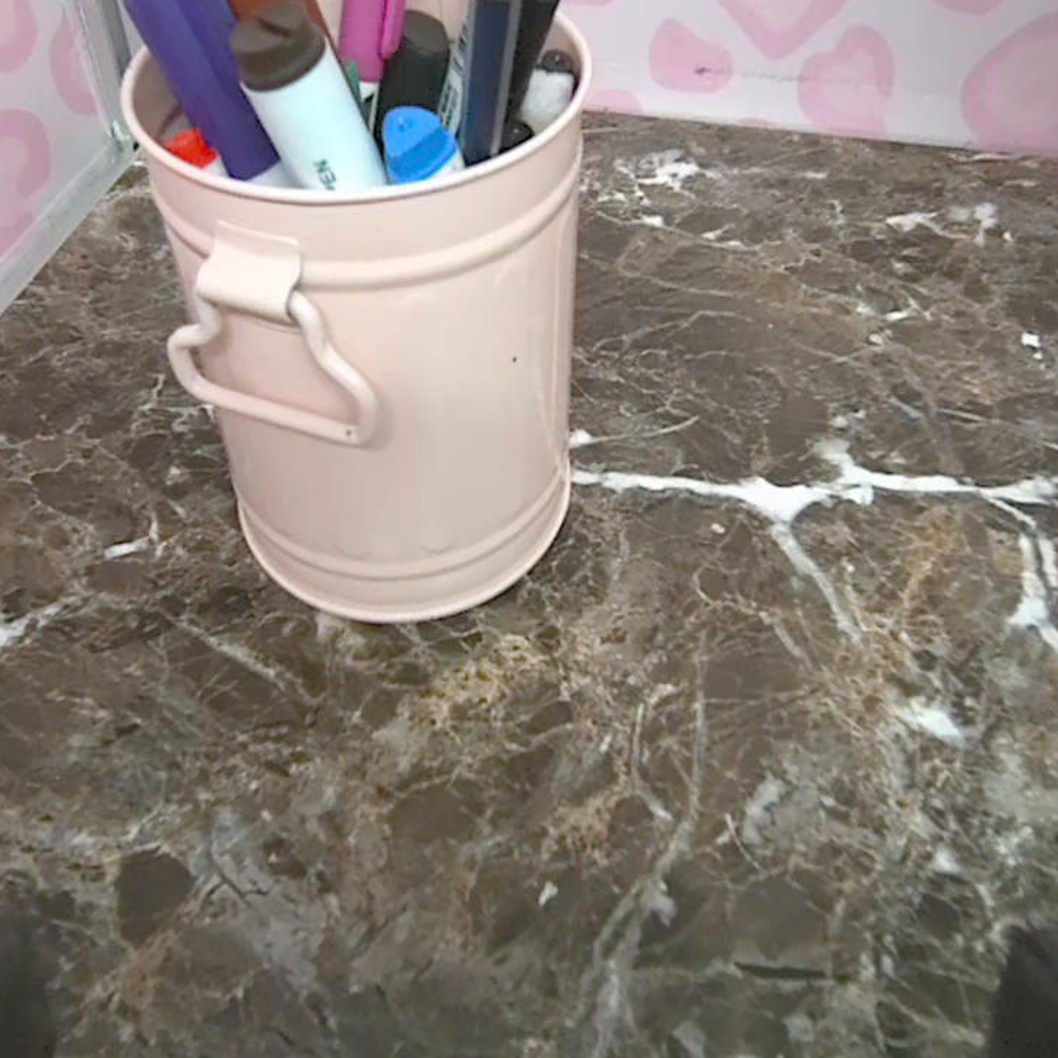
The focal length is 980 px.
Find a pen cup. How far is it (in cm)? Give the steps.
Position in the image: (376, 344)
Opposite edges: (168, 346), (571, 311)
Size in the image = √((571 − 168)² + (346 − 311)²) = 405 px
Real size ≈ 8.4 cm
Distance from the camera = focal length × real size / size in the image = 980 × 8.4 / 405 = 20.3 cm
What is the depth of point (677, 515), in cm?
26.8
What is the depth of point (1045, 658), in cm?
23.6
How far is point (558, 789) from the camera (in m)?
0.215
